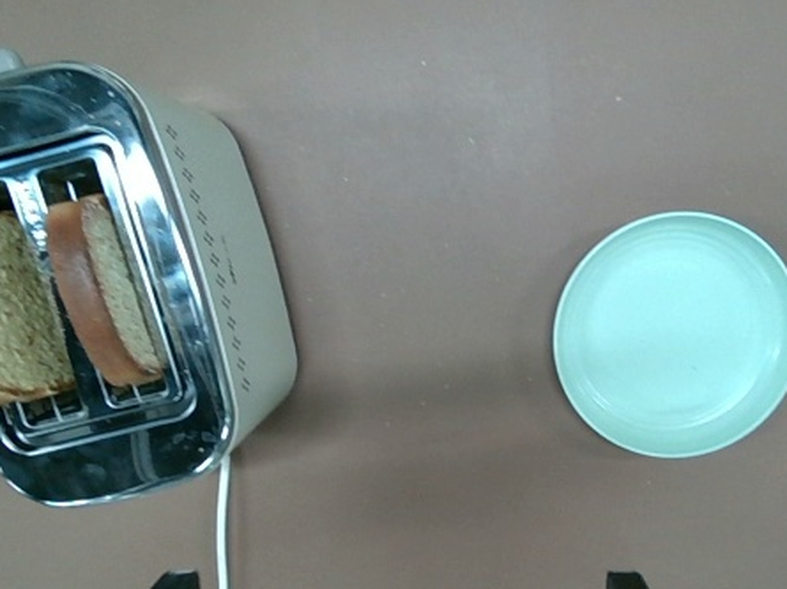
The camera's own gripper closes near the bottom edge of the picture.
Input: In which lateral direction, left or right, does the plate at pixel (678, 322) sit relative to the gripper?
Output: Right, that's it.
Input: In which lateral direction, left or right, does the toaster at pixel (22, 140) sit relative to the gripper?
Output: Left, that's it.
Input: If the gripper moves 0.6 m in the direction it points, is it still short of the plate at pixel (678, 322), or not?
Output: no
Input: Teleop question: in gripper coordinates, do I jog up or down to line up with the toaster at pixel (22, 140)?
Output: Go up.
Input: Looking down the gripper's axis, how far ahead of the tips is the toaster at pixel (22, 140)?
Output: Approx. 221 mm.
